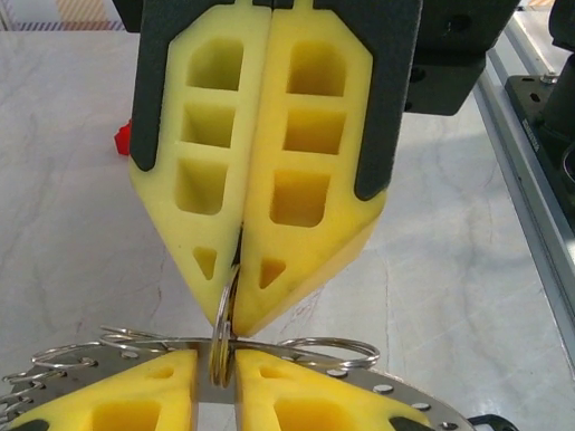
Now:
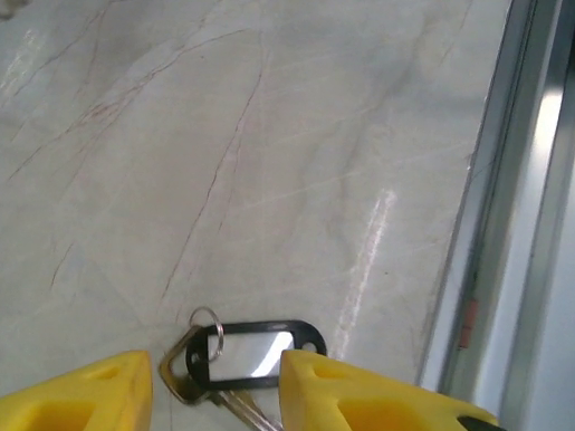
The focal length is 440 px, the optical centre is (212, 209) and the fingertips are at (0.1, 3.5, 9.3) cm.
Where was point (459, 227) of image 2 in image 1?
[563, 334]
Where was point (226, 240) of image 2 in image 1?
[412, 373]
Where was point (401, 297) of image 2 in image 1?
[552, 388]
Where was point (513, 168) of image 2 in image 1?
out of view
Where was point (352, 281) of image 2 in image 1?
[511, 383]
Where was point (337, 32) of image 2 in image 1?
[419, 240]
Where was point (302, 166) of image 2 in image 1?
[438, 318]
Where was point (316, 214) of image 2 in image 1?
[462, 345]
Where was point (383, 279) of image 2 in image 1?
[532, 377]
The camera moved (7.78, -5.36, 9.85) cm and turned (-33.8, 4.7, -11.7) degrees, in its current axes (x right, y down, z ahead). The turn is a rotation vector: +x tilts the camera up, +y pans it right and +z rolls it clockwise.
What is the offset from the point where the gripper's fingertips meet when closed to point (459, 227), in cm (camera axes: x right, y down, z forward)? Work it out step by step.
Match in image 1: (563, 334)
Lens distortion: small
Corrected for the turn = (563, 334) rotated by (33.8, -4.7, 11.7) degrees = (494, 130)
Parallax in y = 130 - 227 = -97 px
Pixels from centre = 130 - 209 = -79 px
Depth = (focal length * move down - pixels from centre * move ahead) / parallax = (440 * (-5.36) - (-79) * 9.85) / (-97) = (-2358.4 - (-778.15)) / (-97) = -1580.25 / (-97) = 16.3 cm
Right of the camera = (x - centre x) * depth / focal length = (459 - 212) * 16.3 / 440 = 9.2 cm
Down from the camera = (y - centre y) * depth / focal length = (227 - 209) * 16.3 / 440 = 0.7 cm
Offset = (right, down, depth) - fingertips = (9.2, 0.7, 16.3) - (0.1, 3.5, 9.3) = (9.1, -2.8, 7.0) cm
Between the fingers? no
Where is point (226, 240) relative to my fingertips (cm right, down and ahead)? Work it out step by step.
Match in image 1: (412, 373)
Lens distortion: small
Corrected for the turn = (412, 373) rotated by (33.8, -4.7, 11.7) degrees = (351, 136)
Parallax in x = 351 - 226 = 125 px
Pixels from centre = 351 - 212 = 139 px
Depth = (focal length * move right - pixels from centre * move ahead) / parallax = (440 * 7.78 - 139 * 9.85) / 125 = (3423.2 - 1369.15) / 125 = 2054.05 / 125 = 16.4 cm
Right of the camera = (x - centre x) * depth / focal length = (226 - 212) * 16.4 / 440 = 0.5 cm
Down from the camera = (y - centre y) * depth / focal length = (240 - 209) * 16.4 / 440 = 1.2 cm
Offset = (right, down, depth) - fingertips = (0.5, 1.2, 16.4) - (0.1, 3.5, 9.3) = (0.4, -2.3, 7.1) cm
Between the fingers? no
